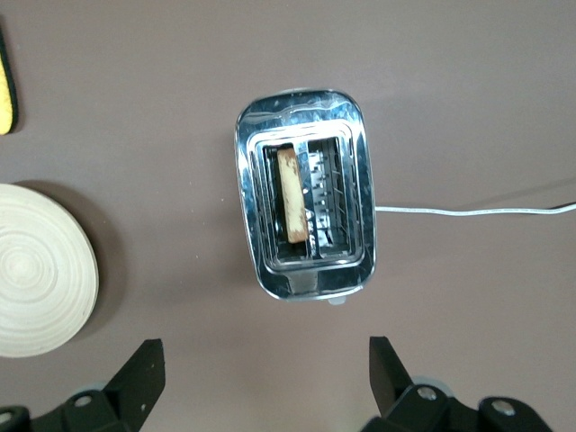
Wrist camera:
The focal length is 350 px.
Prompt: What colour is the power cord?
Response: The cord is white.

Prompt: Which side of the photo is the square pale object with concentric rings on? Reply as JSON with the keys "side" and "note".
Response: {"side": "left", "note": "The pale object with concentric rings is round, not square."}

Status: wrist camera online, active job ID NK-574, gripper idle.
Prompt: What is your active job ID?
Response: The active job ID is NK-574.

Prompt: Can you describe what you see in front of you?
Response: I'm looking down at a shiny metal toaster with a slice of bread in one of its slots, and a cord running off to the right. A round, pale object with concentric rings is partly in view on the left, with part of a yellow and black object above it. My dark gripper fingers show along the bottom edge, and everything rests on a plain grey-brown surface.

Prompt: If the end effector should aim straight at the bread at column 290, row 194, what in-plane move is needed? Use a full sentence.
Response: The in-plane displacement between the gripper axis and the bread at column 290, row 194 amounts to 0.013 m to the right and 0.057 m up.

